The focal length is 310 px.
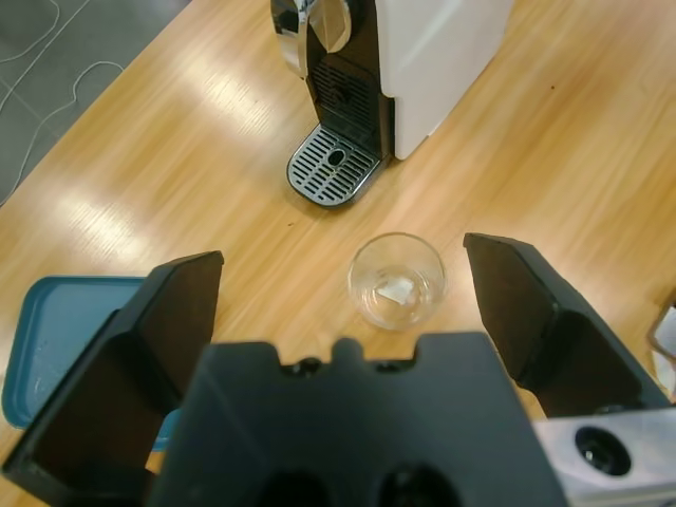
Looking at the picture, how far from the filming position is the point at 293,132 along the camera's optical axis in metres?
0.37

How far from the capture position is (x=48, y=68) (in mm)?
1645

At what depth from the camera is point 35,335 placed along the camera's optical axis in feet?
1.17

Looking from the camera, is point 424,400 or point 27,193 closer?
point 424,400

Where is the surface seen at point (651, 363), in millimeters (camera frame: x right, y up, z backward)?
(259, -76, -259)

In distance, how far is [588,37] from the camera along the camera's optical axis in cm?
34.1

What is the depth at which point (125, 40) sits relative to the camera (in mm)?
1584

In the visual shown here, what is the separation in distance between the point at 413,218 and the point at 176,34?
1.429 feet

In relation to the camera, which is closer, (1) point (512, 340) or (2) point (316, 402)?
(2) point (316, 402)

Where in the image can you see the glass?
[397, 280]

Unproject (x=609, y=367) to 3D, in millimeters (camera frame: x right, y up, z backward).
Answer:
(55, -19, -64)

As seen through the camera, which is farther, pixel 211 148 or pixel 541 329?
pixel 211 148

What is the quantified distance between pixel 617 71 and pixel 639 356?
0.30 m

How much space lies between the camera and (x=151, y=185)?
0.38 metres

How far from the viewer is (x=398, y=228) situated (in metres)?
0.32

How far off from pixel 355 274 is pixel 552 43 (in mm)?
343

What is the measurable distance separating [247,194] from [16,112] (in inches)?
86.71

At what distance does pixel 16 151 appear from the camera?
1.52 meters
